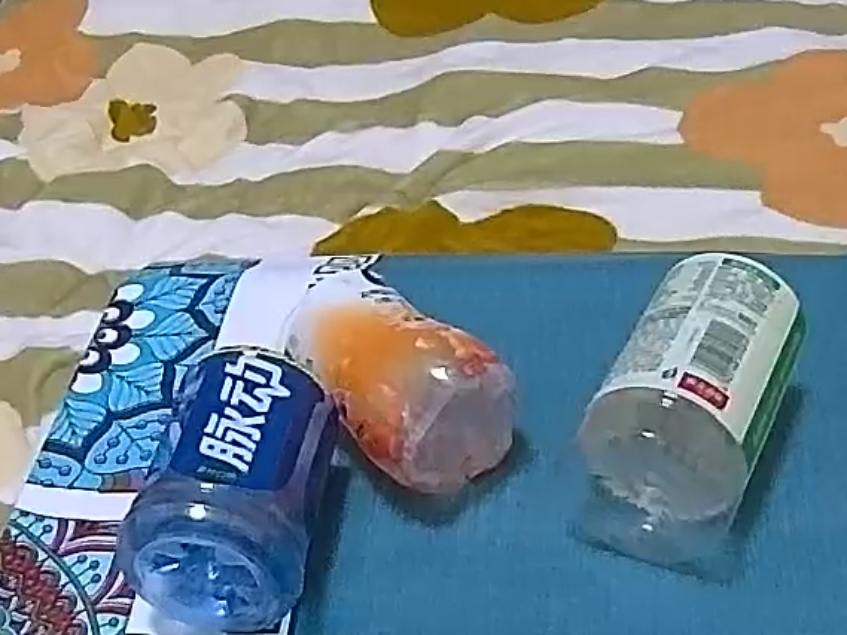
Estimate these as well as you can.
The span of the blue label @ [250, 408] from edge to edge is 4.5 centimetres.
The z-distance from the camera to the blue label @ [250, 408] is 37.9 centimetres.
From the viewpoint of this photo, the flowered striped blanket @ [646, 79] is 100.9 centimetres away.
